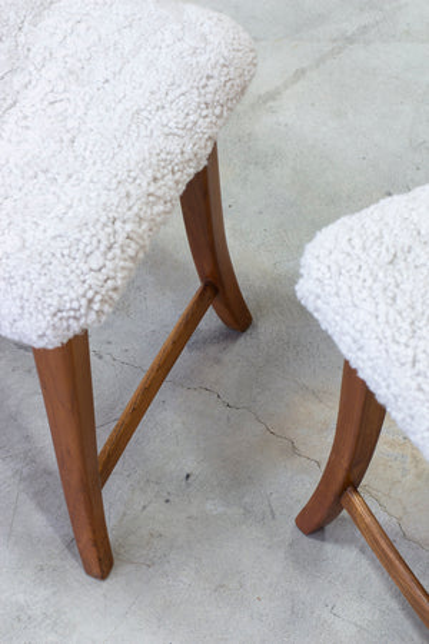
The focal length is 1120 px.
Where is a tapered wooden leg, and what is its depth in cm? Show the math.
Location: (76, 445)
Opposite edges: (62, 348), (99, 577)
Size in the image = √((99 − 62)² + (577 − 348)²) = 232 px
Actual size ≈ 28.0 cm
Distance = focal length × actual size / size in the image = 1120 × 28.0 / 232 = 135.2 cm
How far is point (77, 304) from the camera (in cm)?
118.4
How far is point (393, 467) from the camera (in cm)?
167.4
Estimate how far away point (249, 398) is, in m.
1.764
